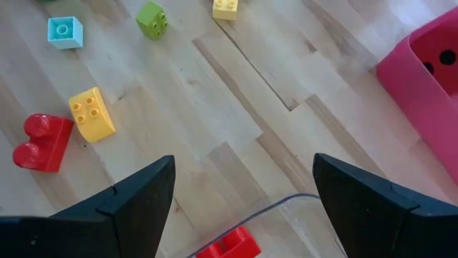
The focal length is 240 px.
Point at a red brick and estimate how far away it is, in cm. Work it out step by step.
Location: (41, 143)
Opposite edges: (33, 169), (51, 115)
Size in the image = √((51 − 33)² + (169 − 115)²) = 57 px
Physical size ≈ 6.0 cm
Depth = focal length × physical size ÷ size in the image = 240 × 6.0 ÷ 57 = 25.3 cm
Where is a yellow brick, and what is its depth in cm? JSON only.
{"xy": [91, 114], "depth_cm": 26.6}
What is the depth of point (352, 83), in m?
0.310
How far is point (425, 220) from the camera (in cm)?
5.4
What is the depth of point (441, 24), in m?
0.261
